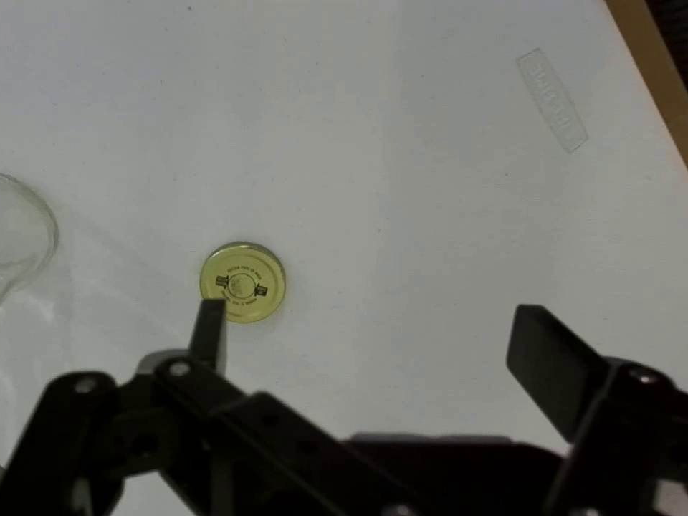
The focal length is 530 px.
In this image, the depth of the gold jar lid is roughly 0.401 meters.
